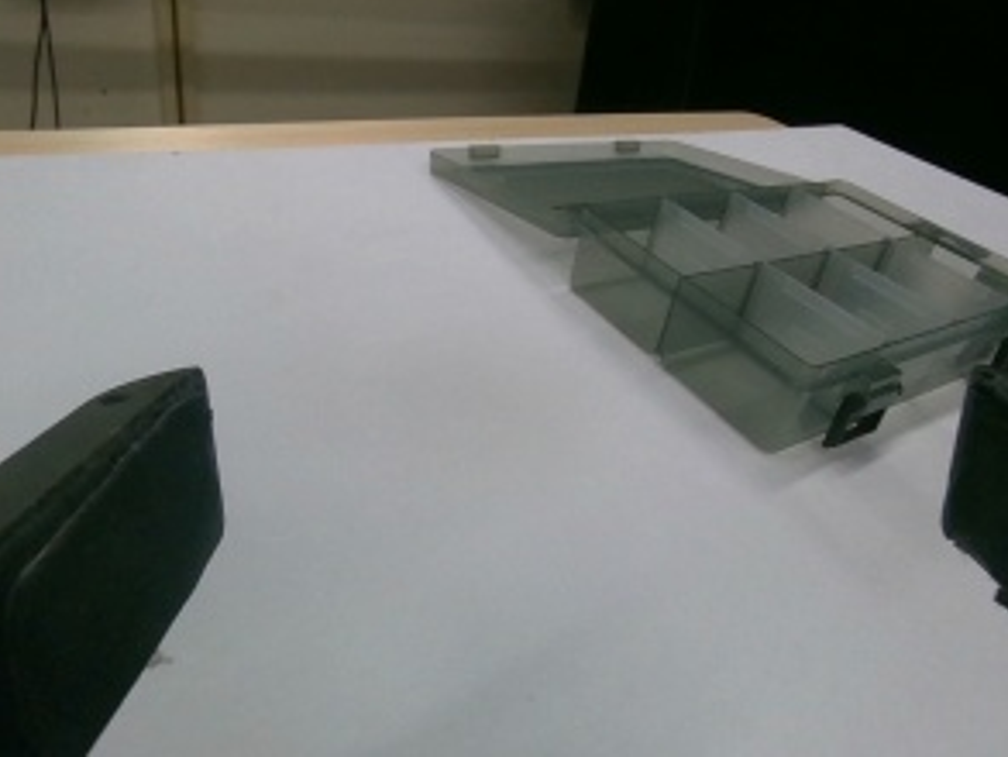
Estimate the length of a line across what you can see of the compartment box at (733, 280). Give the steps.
True size ≈ 29.2 cm
Opposite edges: (456, 148), (947, 383)
Size in the image = √((947 - 456)² + (383 - 148)²) = 544 px
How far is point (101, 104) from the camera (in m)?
1.348
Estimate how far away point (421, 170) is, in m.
0.437
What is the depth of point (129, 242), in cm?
31.4
